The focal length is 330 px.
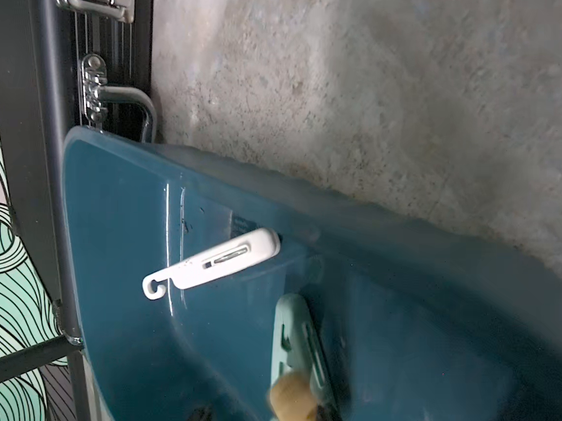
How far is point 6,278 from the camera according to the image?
501mm

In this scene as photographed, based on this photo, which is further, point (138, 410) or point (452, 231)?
point (138, 410)

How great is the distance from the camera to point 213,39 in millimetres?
172

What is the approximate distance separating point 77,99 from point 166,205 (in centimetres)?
7.6

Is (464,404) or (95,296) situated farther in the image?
(95,296)

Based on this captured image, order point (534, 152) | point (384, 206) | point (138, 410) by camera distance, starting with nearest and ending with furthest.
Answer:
1. point (534, 152)
2. point (384, 206)
3. point (138, 410)

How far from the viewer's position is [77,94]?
188 millimetres

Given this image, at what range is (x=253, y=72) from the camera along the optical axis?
153 mm

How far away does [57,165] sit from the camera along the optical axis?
0.197 meters

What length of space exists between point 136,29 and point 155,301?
164mm

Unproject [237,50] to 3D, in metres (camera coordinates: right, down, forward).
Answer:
(-0.021, -0.070, 0.161)

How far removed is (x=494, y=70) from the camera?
9.7 centimetres

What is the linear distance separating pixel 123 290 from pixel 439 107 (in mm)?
203

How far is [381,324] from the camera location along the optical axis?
129mm

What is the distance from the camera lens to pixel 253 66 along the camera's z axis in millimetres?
153

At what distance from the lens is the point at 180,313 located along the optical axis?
0.229 metres

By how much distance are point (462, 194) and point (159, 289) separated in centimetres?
14.0

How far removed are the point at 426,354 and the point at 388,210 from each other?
51 millimetres

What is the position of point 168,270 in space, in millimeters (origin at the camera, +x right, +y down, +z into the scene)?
(-57, 29, 161)

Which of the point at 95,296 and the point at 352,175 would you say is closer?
the point at 352,175

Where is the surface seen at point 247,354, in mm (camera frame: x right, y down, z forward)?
(-20, 79, 186)

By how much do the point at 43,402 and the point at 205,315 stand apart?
659 millimetres

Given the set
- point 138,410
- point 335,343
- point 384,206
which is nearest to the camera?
point 384,206
